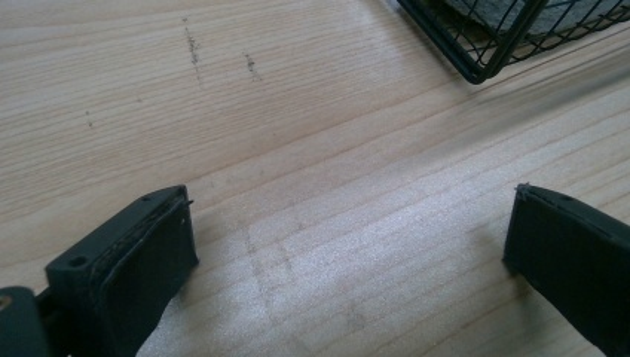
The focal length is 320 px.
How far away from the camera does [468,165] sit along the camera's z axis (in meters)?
0.109

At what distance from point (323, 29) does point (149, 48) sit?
7.4 centimetres

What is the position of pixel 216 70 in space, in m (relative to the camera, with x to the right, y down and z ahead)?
(-0.040, -0.043, 0.129)

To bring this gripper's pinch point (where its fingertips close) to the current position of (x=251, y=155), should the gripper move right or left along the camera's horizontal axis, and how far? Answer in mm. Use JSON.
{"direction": "left", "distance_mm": 31}

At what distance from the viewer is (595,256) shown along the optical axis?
63 millimetres

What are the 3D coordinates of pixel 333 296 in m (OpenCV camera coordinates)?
(0.005, 0.033, 0.091)

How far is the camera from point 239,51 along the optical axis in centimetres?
13.4

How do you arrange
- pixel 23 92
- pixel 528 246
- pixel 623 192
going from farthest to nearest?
pixel 23 92 > pixel 623 192 > pixel 528 246

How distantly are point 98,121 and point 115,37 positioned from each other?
44 millimetres

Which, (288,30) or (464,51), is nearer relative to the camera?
(464,51)

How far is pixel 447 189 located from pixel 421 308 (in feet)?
0.128

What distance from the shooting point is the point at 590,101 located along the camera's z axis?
121mm

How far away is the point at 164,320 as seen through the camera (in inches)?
3.48

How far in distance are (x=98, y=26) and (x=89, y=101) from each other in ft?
0.143

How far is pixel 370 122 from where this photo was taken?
4.62 inches

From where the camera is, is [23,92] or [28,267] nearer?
[28,267]

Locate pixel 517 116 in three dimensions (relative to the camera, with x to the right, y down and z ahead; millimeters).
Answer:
(75, -23, 118)

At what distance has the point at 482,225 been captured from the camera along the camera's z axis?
0.100 metres

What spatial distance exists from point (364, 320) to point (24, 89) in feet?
0.499

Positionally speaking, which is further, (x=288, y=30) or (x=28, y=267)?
(x=288, y=30)

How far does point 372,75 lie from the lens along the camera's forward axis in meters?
0.128

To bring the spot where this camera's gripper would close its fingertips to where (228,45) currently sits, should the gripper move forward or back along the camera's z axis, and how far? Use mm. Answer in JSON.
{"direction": "forward", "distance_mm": 22}

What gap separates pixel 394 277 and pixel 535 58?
0.360 ft

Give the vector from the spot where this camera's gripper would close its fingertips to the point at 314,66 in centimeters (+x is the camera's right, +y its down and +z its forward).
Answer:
(-1.0, -5.3, 1.7)

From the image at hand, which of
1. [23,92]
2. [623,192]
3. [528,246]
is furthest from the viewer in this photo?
[23,92]

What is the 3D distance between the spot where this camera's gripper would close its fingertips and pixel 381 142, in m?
0.024

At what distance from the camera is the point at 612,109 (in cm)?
11.9
